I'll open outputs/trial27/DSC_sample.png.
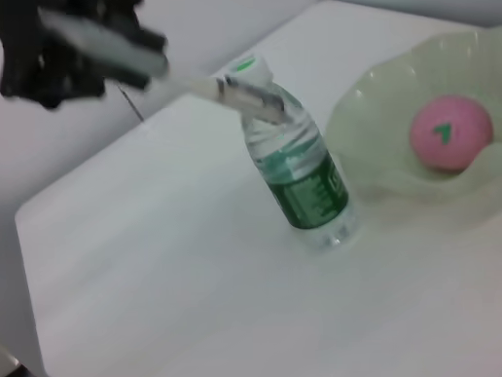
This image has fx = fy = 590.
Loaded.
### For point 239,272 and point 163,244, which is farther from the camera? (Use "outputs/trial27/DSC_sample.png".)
point 163,244

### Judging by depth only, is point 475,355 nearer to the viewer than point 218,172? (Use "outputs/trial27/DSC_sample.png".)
yep

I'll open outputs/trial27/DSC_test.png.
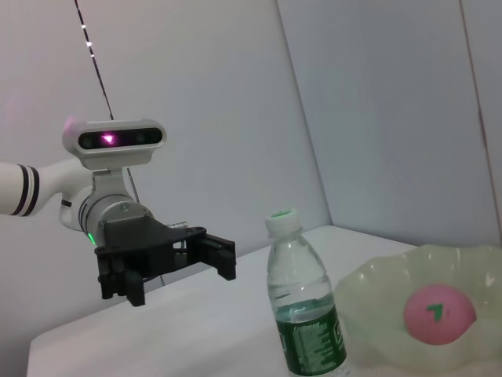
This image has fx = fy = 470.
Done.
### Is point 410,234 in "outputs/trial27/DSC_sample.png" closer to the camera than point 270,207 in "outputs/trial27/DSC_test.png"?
yep

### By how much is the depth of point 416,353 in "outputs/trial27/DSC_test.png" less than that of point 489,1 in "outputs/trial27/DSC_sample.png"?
25.4 centimetres

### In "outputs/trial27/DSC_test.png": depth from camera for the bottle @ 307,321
43.1 centimetres

